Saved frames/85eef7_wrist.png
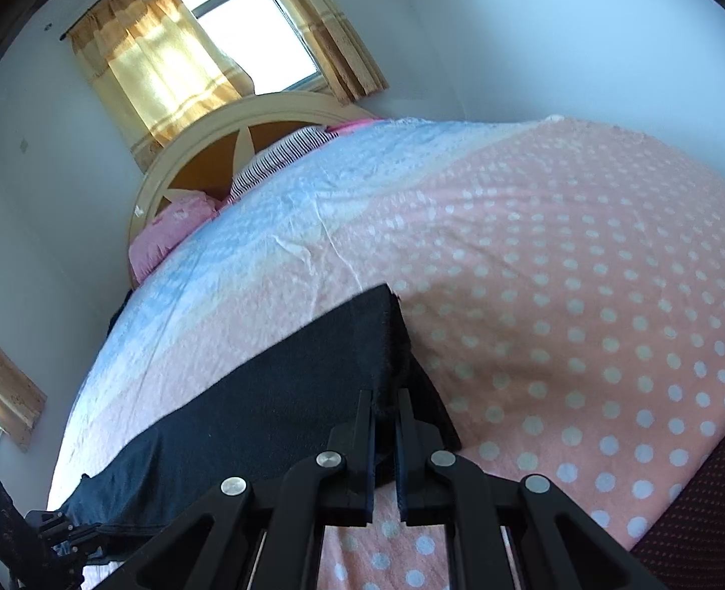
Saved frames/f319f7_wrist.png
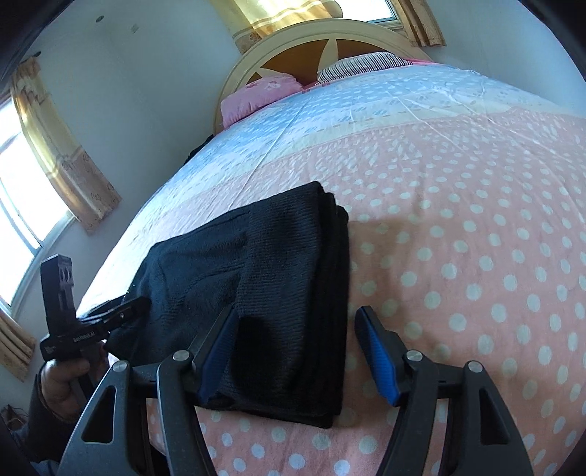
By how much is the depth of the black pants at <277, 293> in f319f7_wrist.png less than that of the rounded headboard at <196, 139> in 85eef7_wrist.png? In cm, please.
136.0 cm
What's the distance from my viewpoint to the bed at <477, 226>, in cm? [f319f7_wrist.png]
11.1 cm
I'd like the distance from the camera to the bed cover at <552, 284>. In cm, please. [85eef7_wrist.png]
16.1 cm
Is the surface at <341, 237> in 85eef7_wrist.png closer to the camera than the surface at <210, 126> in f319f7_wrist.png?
yes
